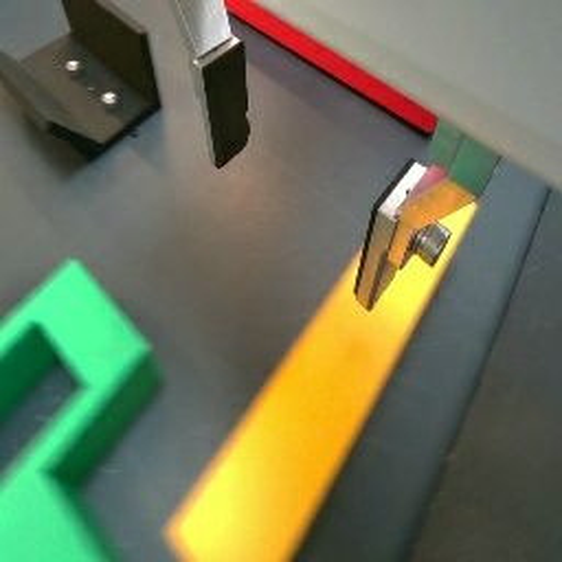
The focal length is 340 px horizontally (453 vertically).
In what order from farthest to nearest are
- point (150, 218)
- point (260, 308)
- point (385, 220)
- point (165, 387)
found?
point (150, 218)
point (260, 308)
point (165, 387)
point (385, 220)

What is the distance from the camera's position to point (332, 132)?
27.6 cm

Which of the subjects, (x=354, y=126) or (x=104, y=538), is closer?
(x=104, y=538)

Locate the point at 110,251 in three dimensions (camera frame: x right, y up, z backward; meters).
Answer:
(-0.106, 0.014, -0.221)

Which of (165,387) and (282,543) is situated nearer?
(282,543)

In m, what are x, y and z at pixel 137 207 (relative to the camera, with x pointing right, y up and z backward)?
(-0.095, 0.038, -0.237)

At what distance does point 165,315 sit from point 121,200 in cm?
8.0

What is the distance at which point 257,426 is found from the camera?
0.466 ft

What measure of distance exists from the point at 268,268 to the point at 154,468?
0.107 metres

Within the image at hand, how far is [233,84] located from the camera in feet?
0.509

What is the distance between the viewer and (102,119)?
0.870ft

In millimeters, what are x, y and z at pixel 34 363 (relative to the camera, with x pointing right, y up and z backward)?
(-125, -32, -176)

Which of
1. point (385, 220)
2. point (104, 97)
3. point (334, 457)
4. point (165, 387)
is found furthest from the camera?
point (104, 97)

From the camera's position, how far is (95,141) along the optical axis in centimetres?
24.8

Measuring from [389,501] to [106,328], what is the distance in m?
0.151

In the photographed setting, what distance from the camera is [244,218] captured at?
236 millimetres

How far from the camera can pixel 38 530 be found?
0.130 metres

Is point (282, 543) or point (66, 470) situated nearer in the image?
point (282, 543)

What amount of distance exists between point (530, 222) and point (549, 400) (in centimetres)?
12.9

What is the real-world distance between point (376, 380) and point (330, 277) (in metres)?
0.076

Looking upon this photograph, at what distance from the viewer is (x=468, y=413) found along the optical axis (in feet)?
0.573

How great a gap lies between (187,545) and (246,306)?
10.5 cm

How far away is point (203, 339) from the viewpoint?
7.78 inches
